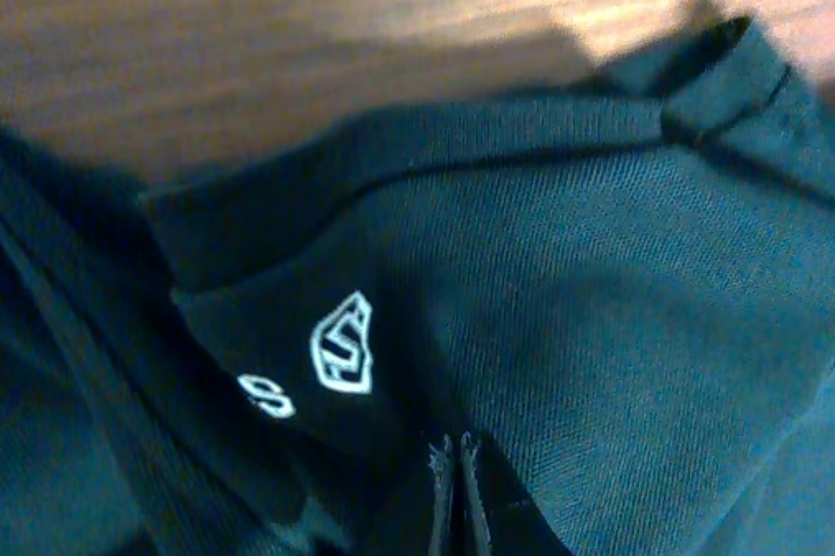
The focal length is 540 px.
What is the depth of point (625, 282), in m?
0.135
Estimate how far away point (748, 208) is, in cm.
14.4
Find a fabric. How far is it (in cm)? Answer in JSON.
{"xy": [562, 324], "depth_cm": 12.9}
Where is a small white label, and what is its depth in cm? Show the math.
Location: (269, 398)
Endpoints: (241, 375), (292, 414)
Span in the image = sqrt((292 - 241)^2 + (414 - 375)^2) = 64 px
True span: about 1.4 cm
Distance from the camera = focal length * true span / span in the image = 540 * 1.4 / 64 = 11.8 cm
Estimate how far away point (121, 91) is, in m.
0.096
